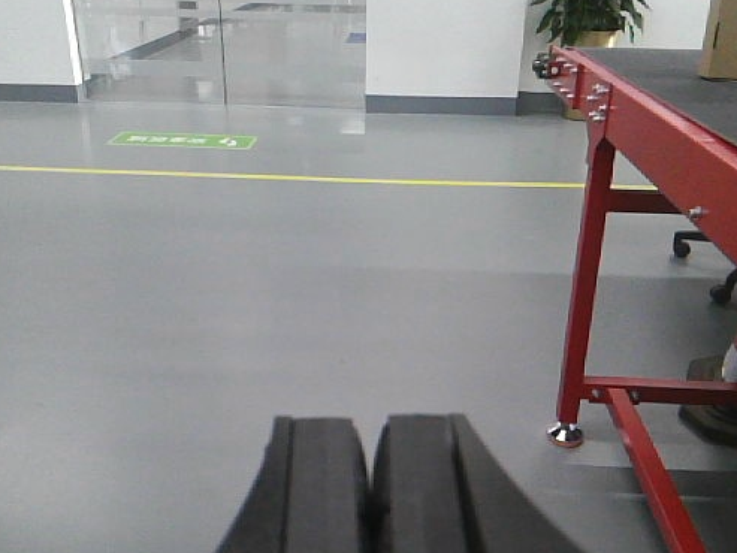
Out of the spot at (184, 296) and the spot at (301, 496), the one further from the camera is the spot at (184, 296).
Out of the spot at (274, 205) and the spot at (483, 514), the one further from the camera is the spot at (274, 205).
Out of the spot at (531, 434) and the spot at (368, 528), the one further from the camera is the spot at (531, 434).
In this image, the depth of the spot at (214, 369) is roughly 1.9 m.
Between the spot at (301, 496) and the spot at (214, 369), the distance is 1.9 m.
